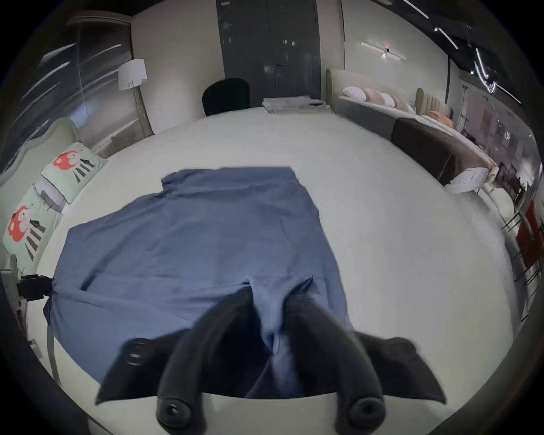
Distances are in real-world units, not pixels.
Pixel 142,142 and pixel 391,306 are 49.6 inches apart.
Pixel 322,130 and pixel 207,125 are 20.6 inches apart.
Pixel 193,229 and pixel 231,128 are 19.2 inches apart.
